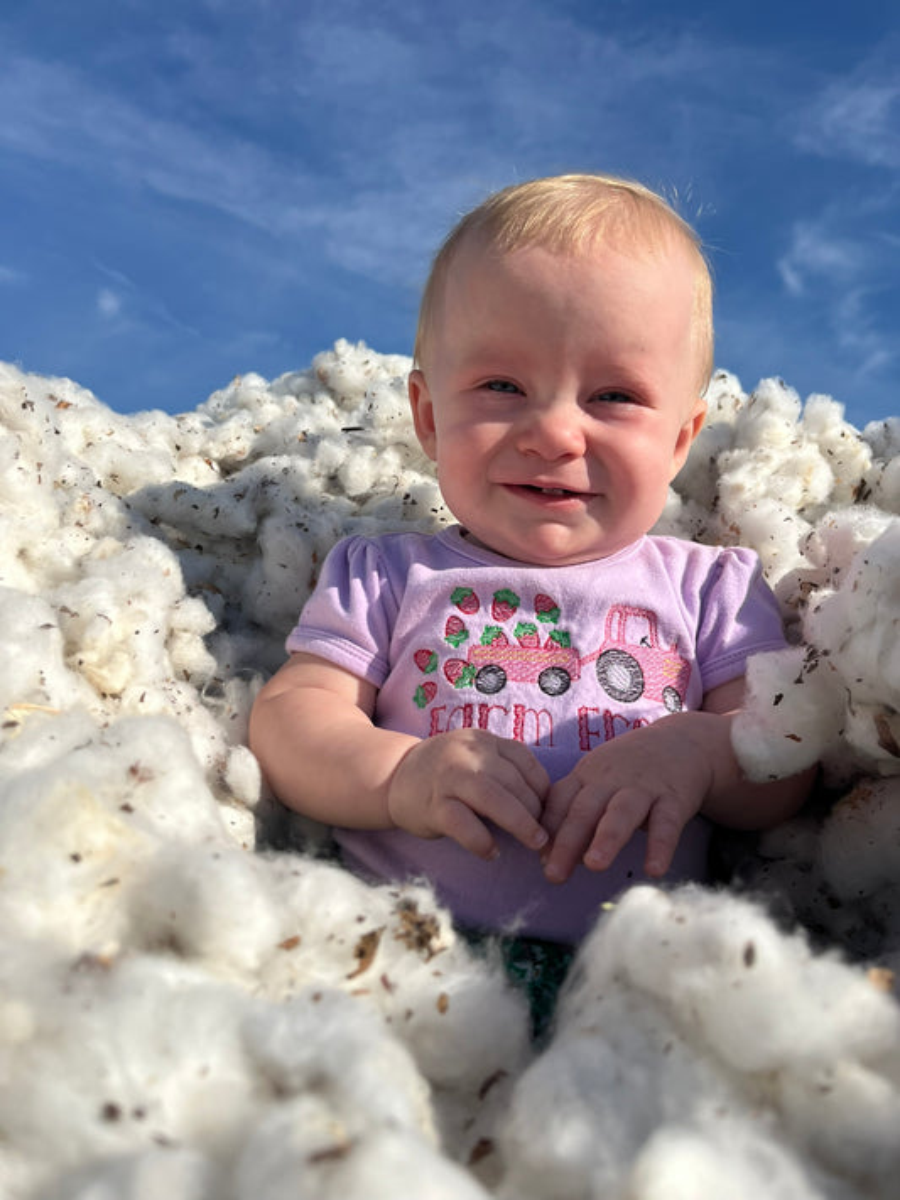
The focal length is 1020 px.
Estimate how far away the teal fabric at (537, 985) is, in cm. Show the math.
Edges: (465, 927), (542, 1041)
True size ≈ 4.3 cm
Apparent size = √((542 − 465)² + (1041 − 927)²) = 138 px
Distance = focal length × true size ÷ apparent size = 1020 × 4.3 ÷ 138 = 31.8 cm
